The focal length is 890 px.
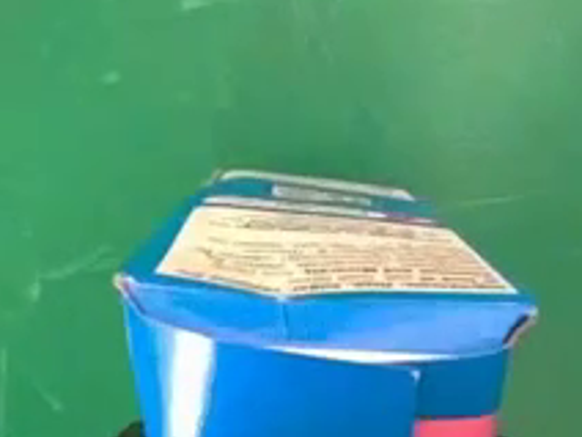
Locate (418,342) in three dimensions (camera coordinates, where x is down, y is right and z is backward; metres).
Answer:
(0.012, 0.012, -0.083)

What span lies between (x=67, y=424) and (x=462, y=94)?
0.405 ft

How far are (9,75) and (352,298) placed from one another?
14.5 centimetres

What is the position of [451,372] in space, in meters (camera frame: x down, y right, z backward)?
(0.014, 0.015, -0.083)

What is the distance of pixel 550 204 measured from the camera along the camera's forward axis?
0.20 m

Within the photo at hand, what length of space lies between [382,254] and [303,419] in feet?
0.09

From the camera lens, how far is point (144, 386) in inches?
3.41

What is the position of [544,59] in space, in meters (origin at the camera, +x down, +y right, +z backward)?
(-0.034, 0.054, -0.200)

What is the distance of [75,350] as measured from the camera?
0.704 feet

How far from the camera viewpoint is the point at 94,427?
0.712 feet

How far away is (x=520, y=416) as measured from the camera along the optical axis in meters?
0.21

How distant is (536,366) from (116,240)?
10.3cm

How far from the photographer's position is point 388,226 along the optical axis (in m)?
0.12

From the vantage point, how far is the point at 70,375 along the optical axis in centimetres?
21.6

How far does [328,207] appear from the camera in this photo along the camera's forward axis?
0.434 ft

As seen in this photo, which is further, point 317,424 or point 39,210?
point 39,210

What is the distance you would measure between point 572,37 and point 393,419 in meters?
0.14

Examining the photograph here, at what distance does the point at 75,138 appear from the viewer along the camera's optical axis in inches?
8.18

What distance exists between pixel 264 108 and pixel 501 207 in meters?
0.06

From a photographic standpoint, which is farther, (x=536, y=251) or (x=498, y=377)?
(x=536, y=251)
